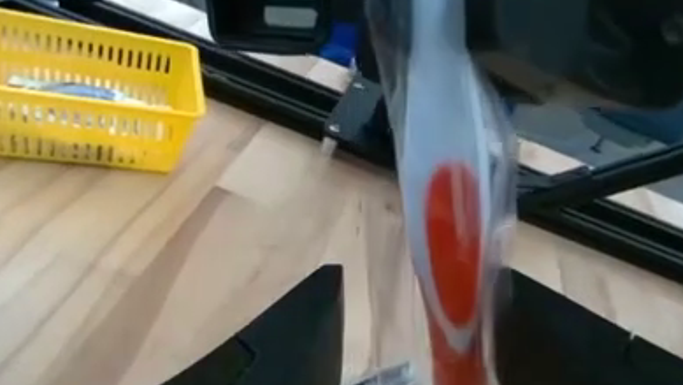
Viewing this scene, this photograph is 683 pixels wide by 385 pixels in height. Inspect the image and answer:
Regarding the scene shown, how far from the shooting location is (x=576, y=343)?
71 mm

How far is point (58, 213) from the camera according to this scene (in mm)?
347

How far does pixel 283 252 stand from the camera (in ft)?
1.248

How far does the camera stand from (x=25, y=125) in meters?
0.355

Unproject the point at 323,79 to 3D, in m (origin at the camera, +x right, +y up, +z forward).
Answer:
(-0.018, 0.119, 0.608)

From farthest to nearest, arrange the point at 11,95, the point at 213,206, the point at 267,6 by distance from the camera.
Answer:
the point at 213,206 > the point at 11,95 > the point at 267,6

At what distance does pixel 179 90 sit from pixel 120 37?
0.057 m

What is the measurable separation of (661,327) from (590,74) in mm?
423

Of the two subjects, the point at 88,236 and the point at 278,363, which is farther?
the point at 88,236

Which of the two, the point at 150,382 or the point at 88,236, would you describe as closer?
the point at 150,382

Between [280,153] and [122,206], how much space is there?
5.74 inches

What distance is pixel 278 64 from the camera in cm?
59.9

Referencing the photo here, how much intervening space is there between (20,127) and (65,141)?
1.04 inches

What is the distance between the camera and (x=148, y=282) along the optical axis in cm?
32.6

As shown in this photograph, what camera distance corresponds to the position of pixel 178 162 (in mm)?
423

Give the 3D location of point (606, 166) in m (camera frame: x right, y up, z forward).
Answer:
(0.229, 0.023, 0.480)

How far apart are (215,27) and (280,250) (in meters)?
0.226

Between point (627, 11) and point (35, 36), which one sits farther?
point (35, 36)

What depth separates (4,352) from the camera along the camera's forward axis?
0.875 ft

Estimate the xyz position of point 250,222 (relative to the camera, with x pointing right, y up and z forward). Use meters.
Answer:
(-0.062, -0.021, 0.394)

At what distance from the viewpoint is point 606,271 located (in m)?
0.484

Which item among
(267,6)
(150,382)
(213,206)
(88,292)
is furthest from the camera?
(213,206)

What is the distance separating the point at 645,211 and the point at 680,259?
0.091 m
